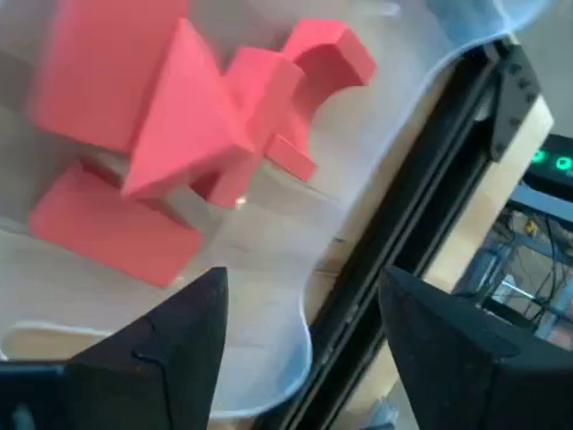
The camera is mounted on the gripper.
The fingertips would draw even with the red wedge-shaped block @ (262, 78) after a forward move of 0.054m.
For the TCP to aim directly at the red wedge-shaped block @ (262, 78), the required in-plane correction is 0.014m to the left and 0.053m up.
